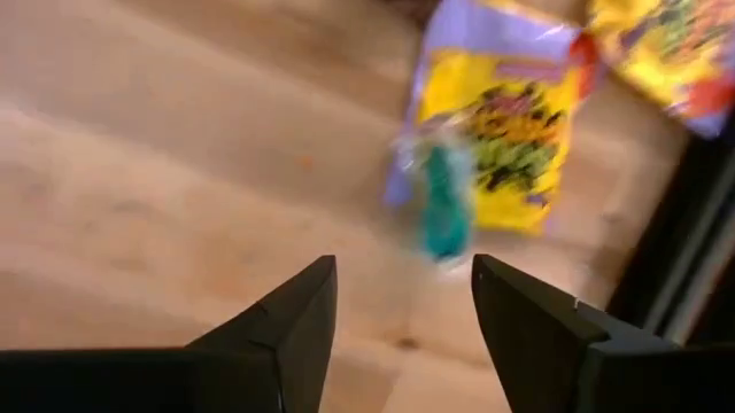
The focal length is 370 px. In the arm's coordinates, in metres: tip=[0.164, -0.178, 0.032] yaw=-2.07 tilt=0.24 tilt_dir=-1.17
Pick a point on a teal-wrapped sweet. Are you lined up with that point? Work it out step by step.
Teal-wrapped sweet: at (442, 218)
Spot straight below the gripper: (384, 233)
Gap right in the image ≈ 0.022 m
Gap up in the image ≈ 0.007 m
Image right, in the arm's axes = (cos(yaw), sin(yaw)) = (cos(-2.07), sin(-2.07)) = (-0.479, -0.878)
Image up, in the arm's axes = (-sin(yaw), cos(yaw)) = (0.878, -0.479)
Move = gap right × image right + gap up × image up = 0.022 × (-0.479, -0.878) + 0.007 × (0.878, -0.479) = (-0.004, -0.023) m
New position = tip + move = (0.164, -0.178) + (-0.004, -0.023) = (0.160, -0.201) m
Length of the move = √((-0.004)² + (-0.023)²) = 0.023 m
Lined up (within 0.02 m)? 0.023 ≥ 0.02, so no
